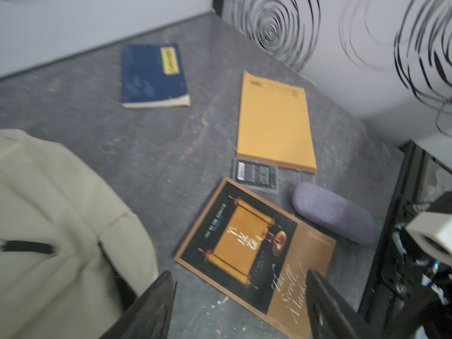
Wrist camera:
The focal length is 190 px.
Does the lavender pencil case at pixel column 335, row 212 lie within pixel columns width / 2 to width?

yes

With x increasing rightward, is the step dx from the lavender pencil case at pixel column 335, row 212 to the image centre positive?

no

